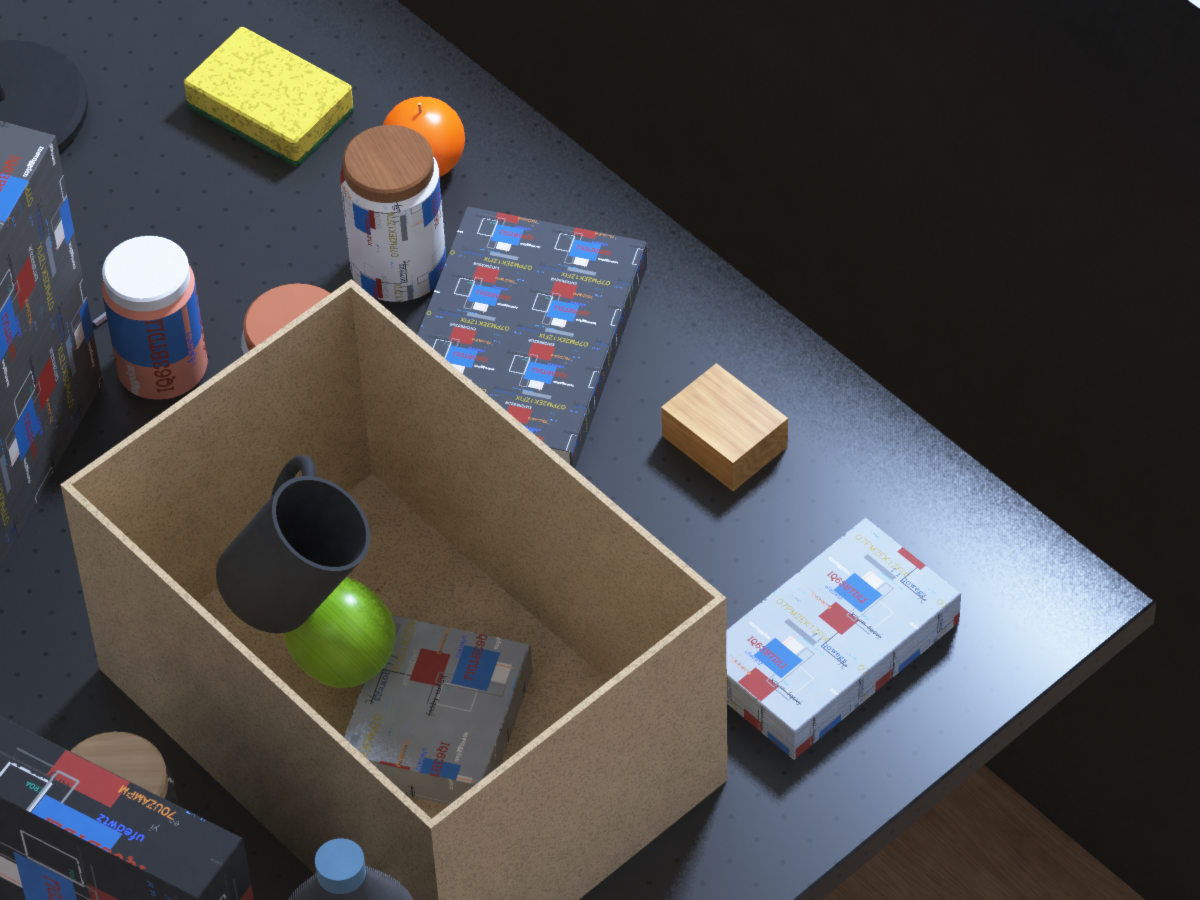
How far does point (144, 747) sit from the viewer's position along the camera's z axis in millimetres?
2886

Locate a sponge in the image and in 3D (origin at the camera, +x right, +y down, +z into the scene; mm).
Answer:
(269, 96), at (-260, -278, 3370)

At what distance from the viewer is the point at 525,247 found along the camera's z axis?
327.2cm

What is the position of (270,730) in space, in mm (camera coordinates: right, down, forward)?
(-220, 187, 2864)

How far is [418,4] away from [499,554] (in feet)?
3.22

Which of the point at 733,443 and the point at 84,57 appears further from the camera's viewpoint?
the point at 84,57

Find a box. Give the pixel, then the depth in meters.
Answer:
[440, 708], 3.005 meters

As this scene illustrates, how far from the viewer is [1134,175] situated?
3.18 m

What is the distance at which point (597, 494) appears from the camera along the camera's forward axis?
2.89m

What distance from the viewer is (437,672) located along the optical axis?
302.3cm

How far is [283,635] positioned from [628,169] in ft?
2.76

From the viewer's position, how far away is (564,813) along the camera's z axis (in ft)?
9.37

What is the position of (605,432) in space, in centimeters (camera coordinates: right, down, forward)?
(0.4, -1.3, 319.8)

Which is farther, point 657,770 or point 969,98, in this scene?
point 969,98

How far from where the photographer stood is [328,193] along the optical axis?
3348 mm

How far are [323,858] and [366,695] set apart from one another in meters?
0.41

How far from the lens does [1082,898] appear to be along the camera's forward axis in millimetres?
3850

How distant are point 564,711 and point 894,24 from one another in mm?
633

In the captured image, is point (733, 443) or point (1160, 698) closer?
point (733, 443)
